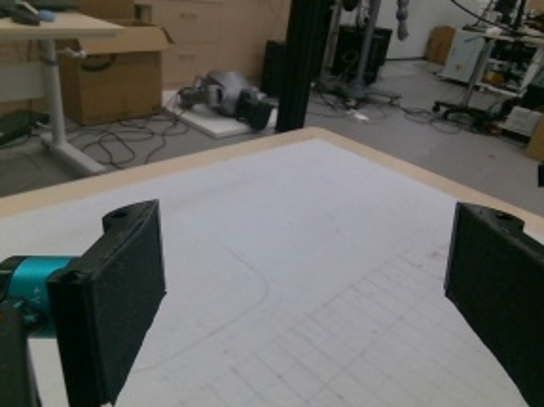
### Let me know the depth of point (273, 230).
42.4cm

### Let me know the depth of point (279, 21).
346.0cm

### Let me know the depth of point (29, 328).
7.2cm

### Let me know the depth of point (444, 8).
501.8cm

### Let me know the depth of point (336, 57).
382.7cm

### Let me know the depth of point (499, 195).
219.6cm

